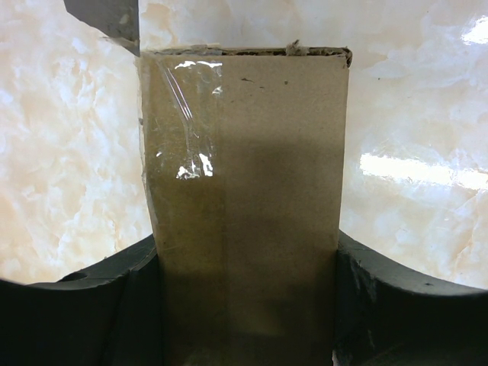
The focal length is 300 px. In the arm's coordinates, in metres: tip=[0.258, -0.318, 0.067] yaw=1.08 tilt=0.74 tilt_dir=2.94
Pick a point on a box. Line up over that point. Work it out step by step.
Box: at (245, 125)
Going straight down, the gripper lands at: (249, 221)
Gap right in the image ≈ 0.015 m
Gap up in the image ≈ 0.046 m
Image right, in the arm's axes = (cos(yaw), sin(yaw)) = (cos(1.08), sin(1.08)) = (0.471, 0.882)
Image up, in the arm's axes = (-sin(yaw), cos(yaw)) = (-0.882, 0.471)
Move = gap right × image right + gap up × image up = 0.015 × (0.471, 0.882) + 0.046 × (-0.882, 0.471) = (-0.034, 0.035) m
Target = tip + move = (0.258, -0.318) + (-0.034, 0.035) = (0.224, -0.283) m
Distance to move = √((-0.034)² + 0.035²) = 0.049 m
Lined up before the move (within 0.02 m)? 0.049 ≥ 0.02, so no
